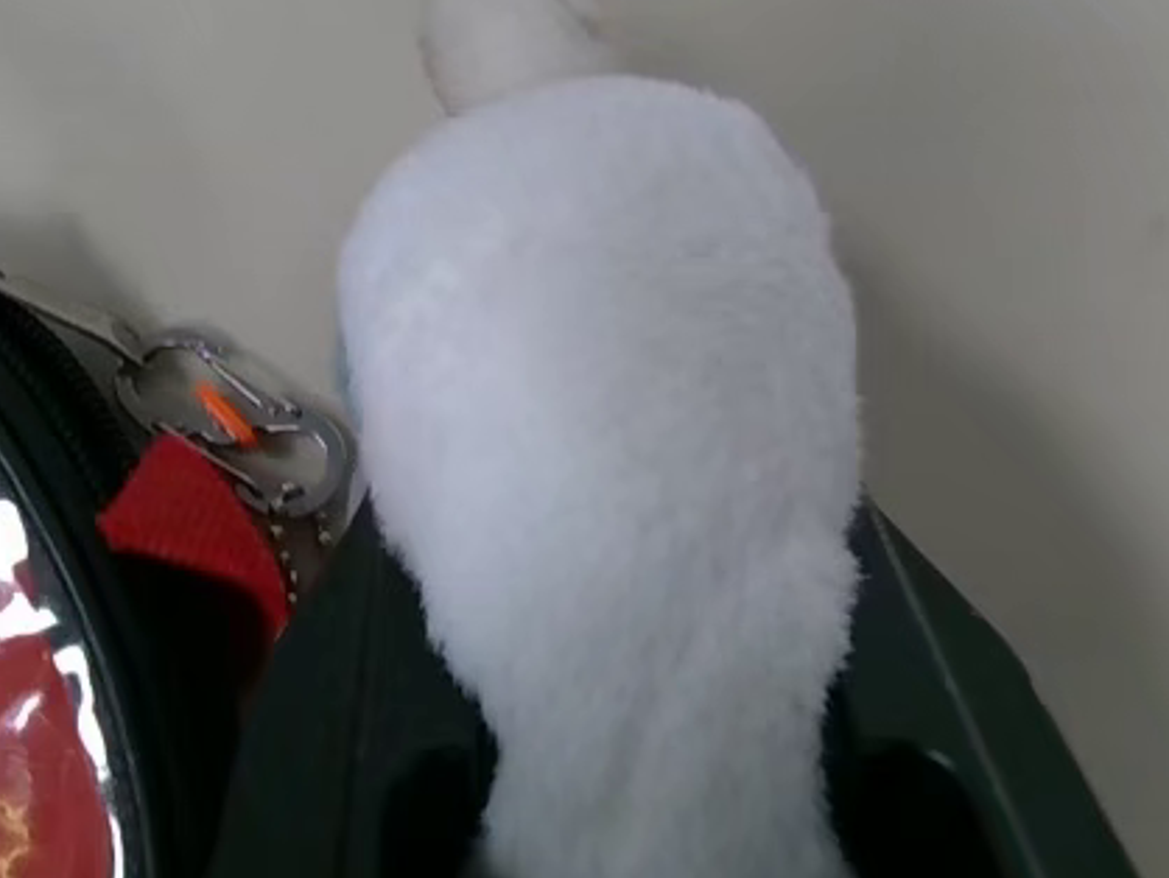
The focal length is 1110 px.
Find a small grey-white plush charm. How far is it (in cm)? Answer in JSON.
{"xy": [599, 306], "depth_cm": 6.3}
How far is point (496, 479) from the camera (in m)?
0.062
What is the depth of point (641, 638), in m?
0.060
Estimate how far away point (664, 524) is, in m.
0.061
